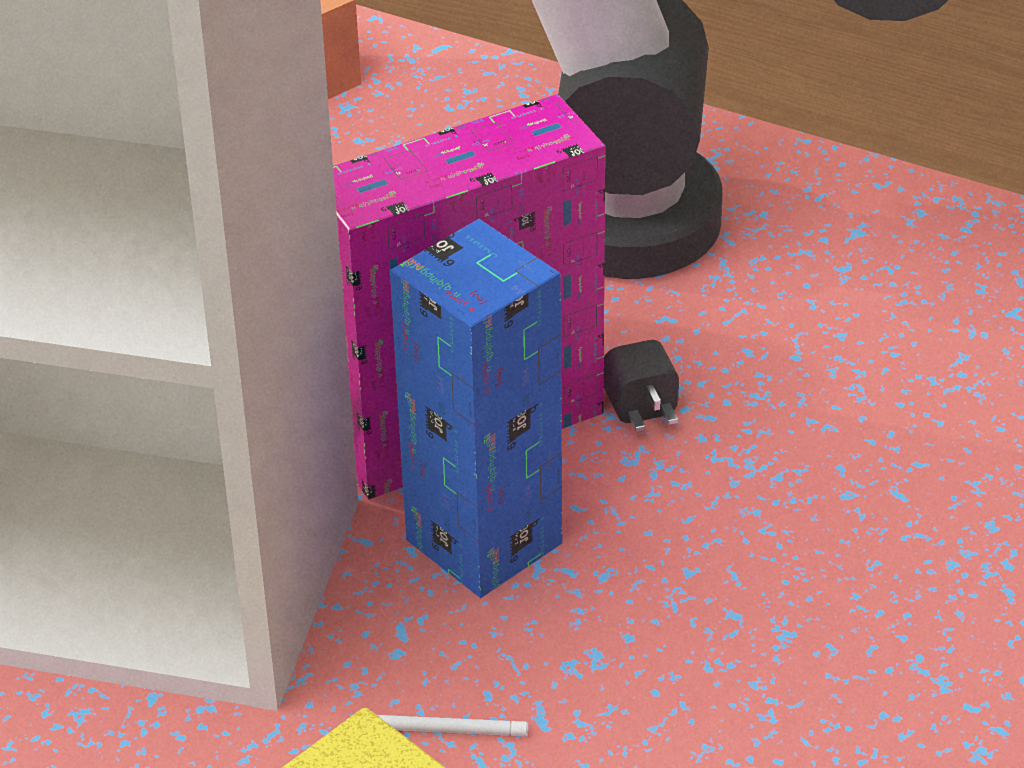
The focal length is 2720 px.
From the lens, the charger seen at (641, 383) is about 1.73 metres away.
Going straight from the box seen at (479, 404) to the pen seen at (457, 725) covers 0.18 metres.
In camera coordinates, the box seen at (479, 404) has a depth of 1.54 metres.
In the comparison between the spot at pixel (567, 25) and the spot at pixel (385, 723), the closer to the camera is the spot at pixel (385, 723).
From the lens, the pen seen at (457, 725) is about 1.55 metres away.
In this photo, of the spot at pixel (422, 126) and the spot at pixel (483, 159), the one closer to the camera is the spot at pixel (483, 159).
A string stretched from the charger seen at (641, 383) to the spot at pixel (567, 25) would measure 0.24 metres.
